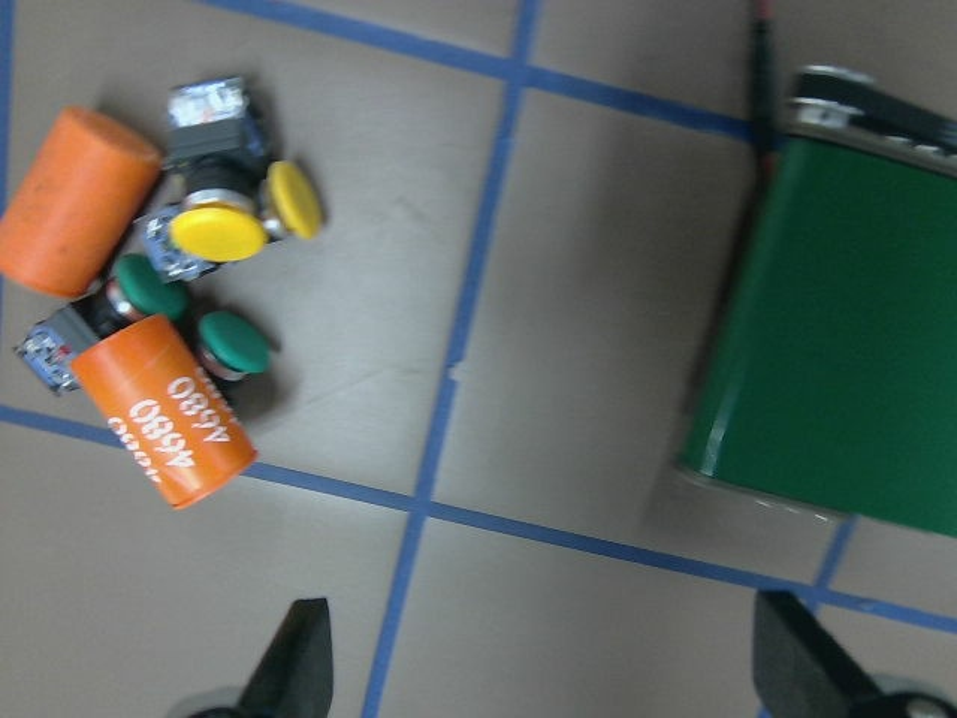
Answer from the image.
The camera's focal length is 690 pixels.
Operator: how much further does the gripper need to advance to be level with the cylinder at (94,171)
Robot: 0.162 metres
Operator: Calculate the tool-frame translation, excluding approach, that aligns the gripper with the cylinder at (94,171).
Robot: 0.186 metres to the left; 0.125 metres up
